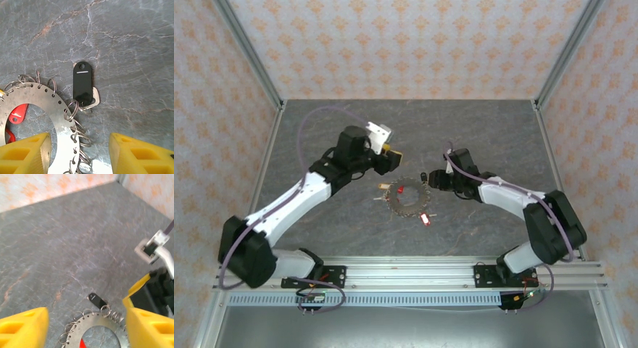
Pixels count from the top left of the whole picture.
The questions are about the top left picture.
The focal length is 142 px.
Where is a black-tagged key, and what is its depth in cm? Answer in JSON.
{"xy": [82, 83], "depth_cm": 15.1}
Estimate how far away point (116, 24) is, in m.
0.143
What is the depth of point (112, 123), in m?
0.138
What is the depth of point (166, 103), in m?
0.118
